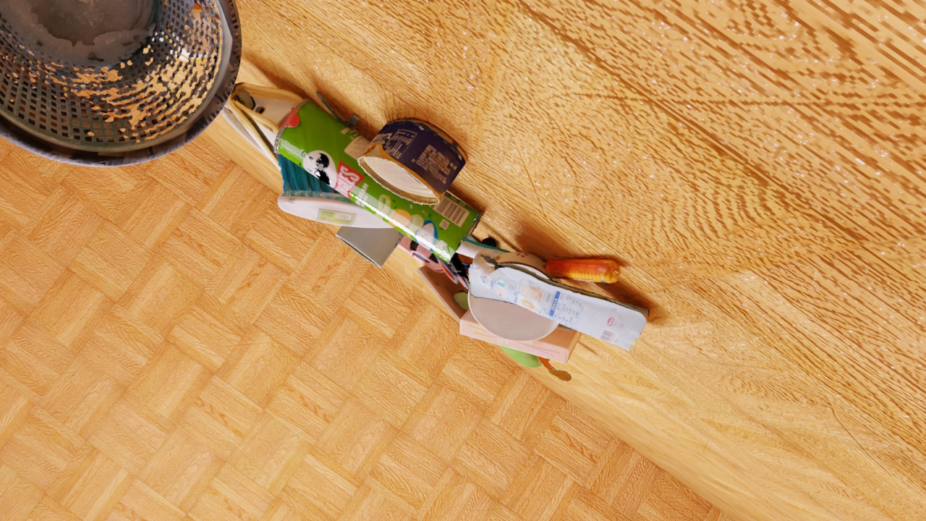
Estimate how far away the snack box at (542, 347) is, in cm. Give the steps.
Opposite edges: (462, 316), (574, 347)
Actual size ~ 16.3 cm
Size in the image = sqrt((574 - 462)**2 + (347 - 316)**2) = 116 px
Focal length ~ 660 px
Depth = focal length * actual size / size in the image = 660 * 16.3 / 116 = 92.7 cm
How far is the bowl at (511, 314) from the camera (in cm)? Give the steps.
Opposite edges: (477, 322), (557, 323)
Actual size ~ 9.4 cm
Size in the image = sqrt((557 - 477)**2 + (323 - 322)**2) = 80 px
Depth = focal length * actual size / size in the image = 660 * 9.4 / 80 = 77.5 cm
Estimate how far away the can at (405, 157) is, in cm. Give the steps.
Opposite edges: (377, 133), (450, 187)
Actual size ~ 8.8 cm
Size in the image = sqrt((450 - 377)**2 + (187 - 133)**2) = 91 px
Depth = focal length * actual size / size in the image = 660 * 8.8 / 91 = 63.8 cm
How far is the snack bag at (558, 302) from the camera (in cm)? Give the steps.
Opposite edges: (469, 269), (642, 329)
Actual size ~ 19.4 cm
Size in the image = sqrt((642 - 469)**2 + (329 - 269)**2) = 183 px
Depth = focal length * actual size / size in the image = 660 * 19.4 / 183 = 70.0 cm
